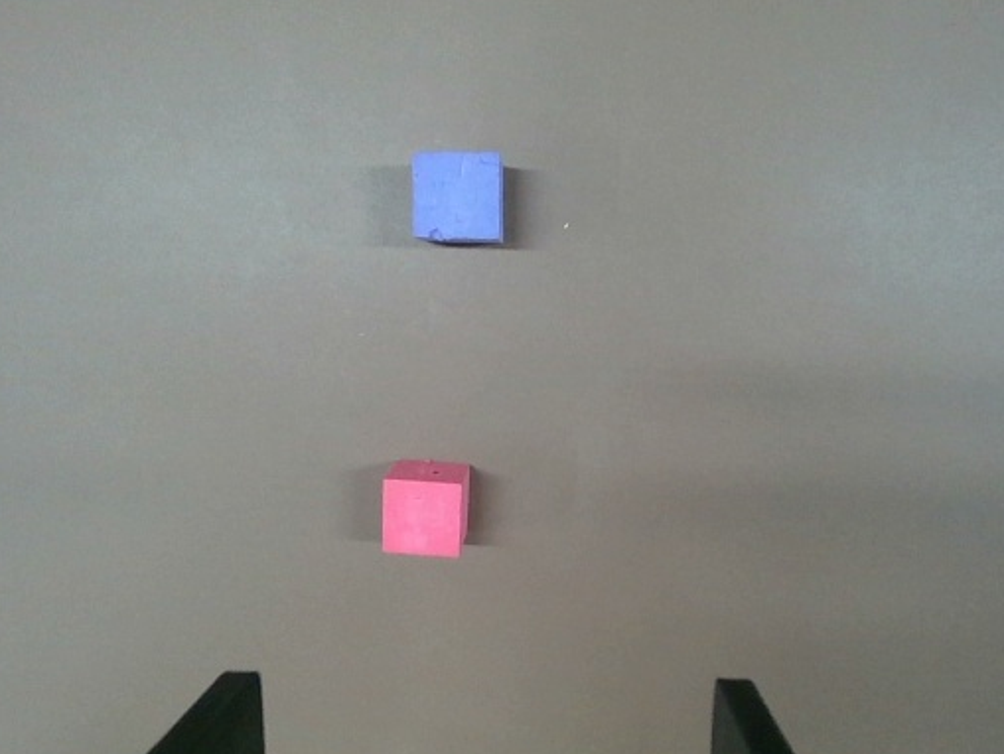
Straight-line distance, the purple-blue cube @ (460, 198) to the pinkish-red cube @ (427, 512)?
They're about 231 millimeters apart.
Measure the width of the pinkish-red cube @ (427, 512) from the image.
Close to 66 millimeters.
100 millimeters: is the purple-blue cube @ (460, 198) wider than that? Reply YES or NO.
NO
